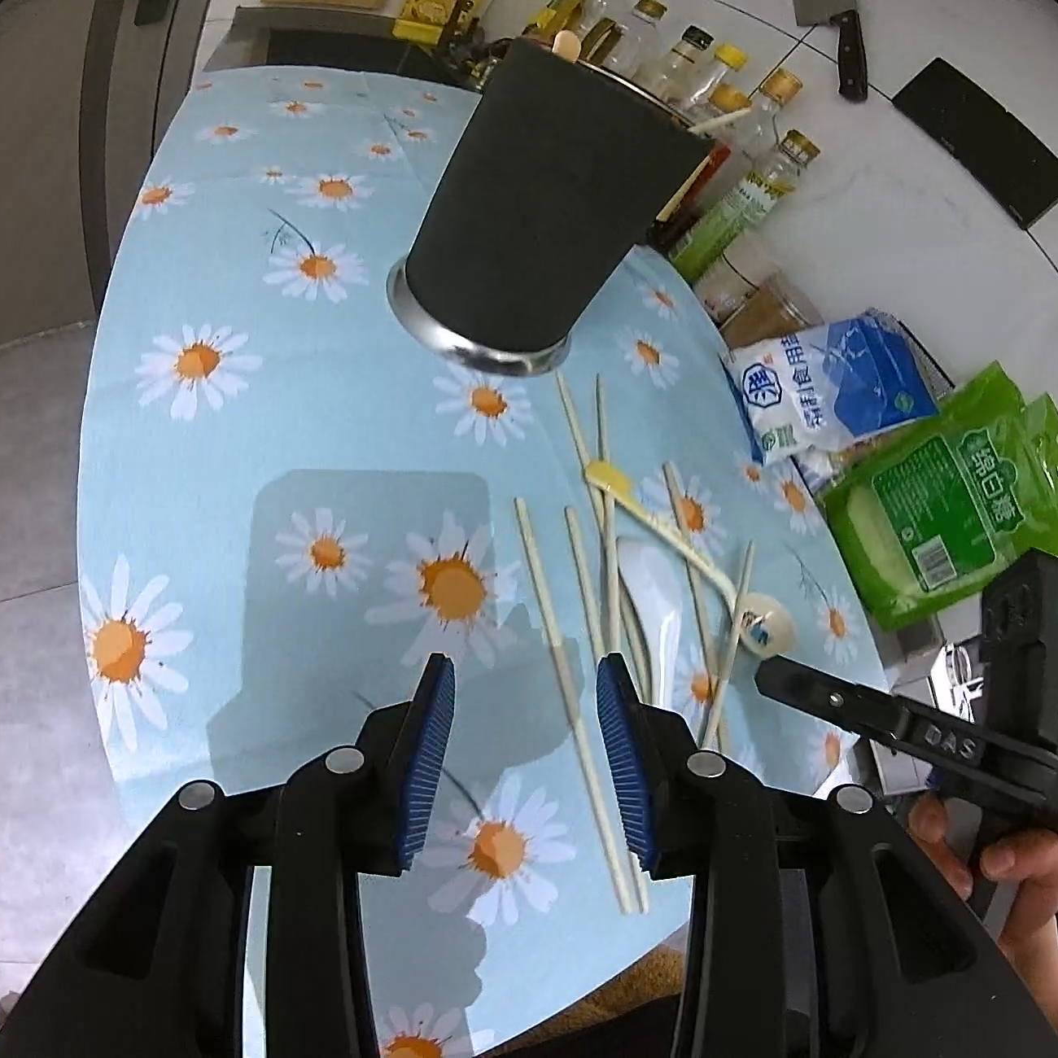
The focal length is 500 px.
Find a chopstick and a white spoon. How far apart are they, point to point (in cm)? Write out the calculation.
Chopstick: at (519, 504), depth ≈ 23.2 cm
White spoon: at (650, 578), depth ≈ 22.4 cm
Difference across the image ≈ 6.8 cm
Depth difference = 23.2 - 22.4 = 0.8 cm
Straight-line distance = sqrt(difference across the image^2 + depth difference^2) = sqrt(6.8^2 + 0.8^2) = 6.8 cm
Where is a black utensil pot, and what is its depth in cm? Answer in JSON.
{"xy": [565, 163], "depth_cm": 16.1}
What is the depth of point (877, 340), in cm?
31.5
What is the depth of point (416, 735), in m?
0.090
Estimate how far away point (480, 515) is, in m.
0.222
